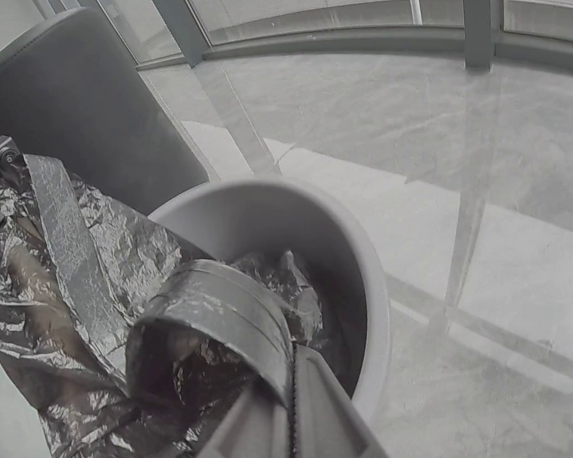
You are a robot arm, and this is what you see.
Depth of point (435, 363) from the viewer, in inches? ~11.5 in
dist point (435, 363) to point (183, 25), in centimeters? ~167.4 cm
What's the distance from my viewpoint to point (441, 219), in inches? ~14.9 in
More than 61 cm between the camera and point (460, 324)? no
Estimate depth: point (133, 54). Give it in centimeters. ~199.1 cm
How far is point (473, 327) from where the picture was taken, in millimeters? ~294 mm
